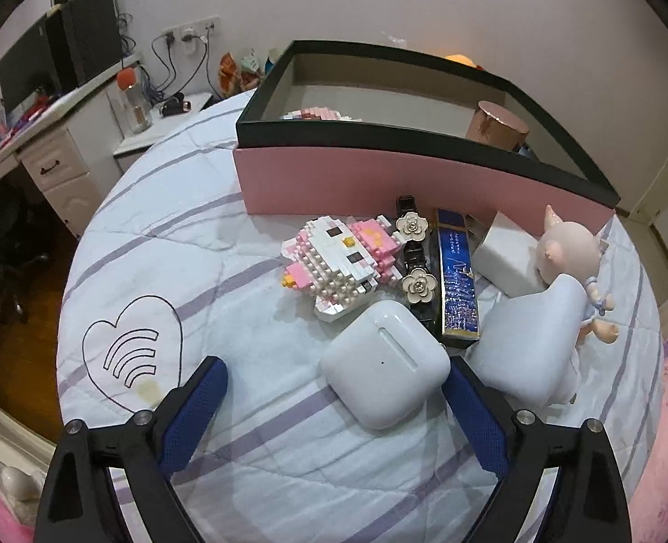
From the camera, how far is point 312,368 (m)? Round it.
~0.11 m.
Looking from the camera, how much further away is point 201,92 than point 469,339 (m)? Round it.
~0.80 m.
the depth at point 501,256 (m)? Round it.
~0.13 m.
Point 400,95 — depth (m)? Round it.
~0.27 m.
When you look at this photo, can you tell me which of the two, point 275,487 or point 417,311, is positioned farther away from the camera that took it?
Point 417,311.
